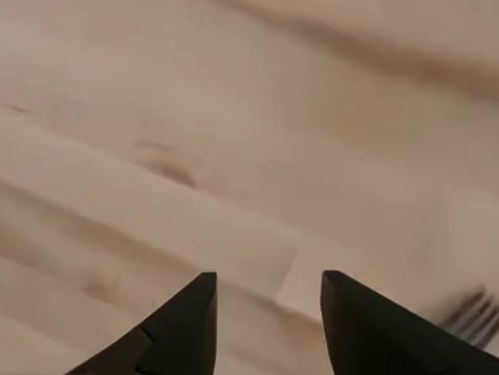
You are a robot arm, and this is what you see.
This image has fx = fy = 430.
How far away from the fingertips is the grey fork @ 473,322 (centimetres)?
Answer: roughly 14.9 centimetres
